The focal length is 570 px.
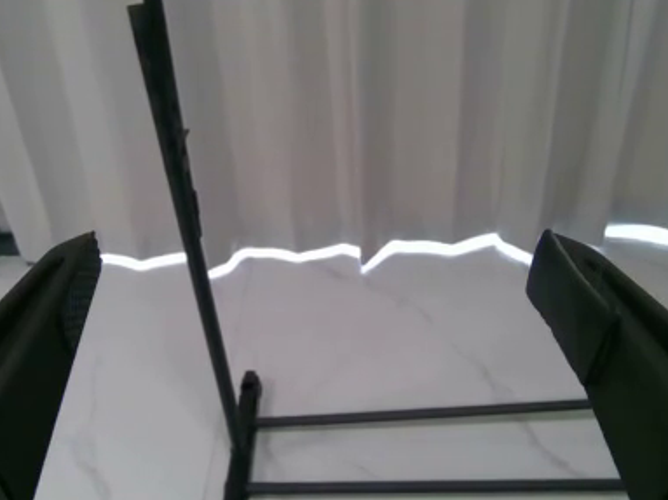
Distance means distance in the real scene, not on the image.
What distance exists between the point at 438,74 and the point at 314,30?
11.93 inches

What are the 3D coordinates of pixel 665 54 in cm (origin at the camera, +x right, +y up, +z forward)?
(72.0, 42.7, 132.9)

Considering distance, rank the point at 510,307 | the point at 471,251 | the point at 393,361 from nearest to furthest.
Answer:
the point at 393,361, the point at 510,307, the point at 471,251

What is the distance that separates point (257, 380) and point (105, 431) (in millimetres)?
307

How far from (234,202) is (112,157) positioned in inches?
13.42

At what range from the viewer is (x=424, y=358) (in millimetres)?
1203

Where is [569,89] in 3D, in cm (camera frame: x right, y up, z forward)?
(52.8, 36.2, 135.1)

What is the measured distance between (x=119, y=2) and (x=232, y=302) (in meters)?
0.746

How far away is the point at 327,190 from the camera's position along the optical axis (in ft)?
4.945

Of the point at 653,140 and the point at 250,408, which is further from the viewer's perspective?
the point at 653,140

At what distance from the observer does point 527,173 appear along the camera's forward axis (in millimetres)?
1449

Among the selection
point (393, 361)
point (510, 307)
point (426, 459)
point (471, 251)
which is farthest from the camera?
point (471, 251)

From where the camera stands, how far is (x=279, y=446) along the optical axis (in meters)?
0.997

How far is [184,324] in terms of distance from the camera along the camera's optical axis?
1320 millimetres

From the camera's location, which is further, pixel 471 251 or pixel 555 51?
pixel 471 251

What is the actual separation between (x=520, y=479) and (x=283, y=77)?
97.8 cm

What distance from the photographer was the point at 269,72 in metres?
1.347

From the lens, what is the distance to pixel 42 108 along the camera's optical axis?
4.475 feet

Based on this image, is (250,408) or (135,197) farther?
(135,197)

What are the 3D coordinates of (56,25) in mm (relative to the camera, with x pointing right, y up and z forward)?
(-649, 530, 1273)

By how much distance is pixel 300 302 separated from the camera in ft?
4.539

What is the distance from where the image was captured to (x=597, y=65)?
4.373 ft

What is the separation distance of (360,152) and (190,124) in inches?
16.65
